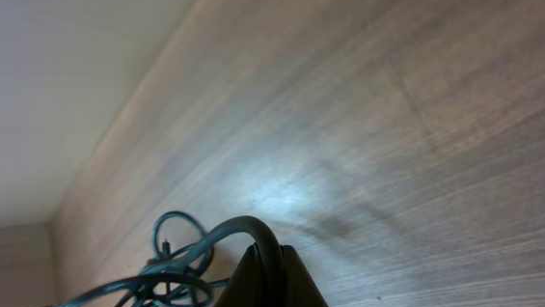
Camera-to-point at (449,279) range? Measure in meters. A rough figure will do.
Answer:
around 0.26 metres
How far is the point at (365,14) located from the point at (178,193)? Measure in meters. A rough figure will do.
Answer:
around 0.38 metres
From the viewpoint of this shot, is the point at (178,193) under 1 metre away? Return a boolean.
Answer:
true
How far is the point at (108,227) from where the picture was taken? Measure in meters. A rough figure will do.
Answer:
around 0.70 metres
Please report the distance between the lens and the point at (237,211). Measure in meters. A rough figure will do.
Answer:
around 0.42 metres
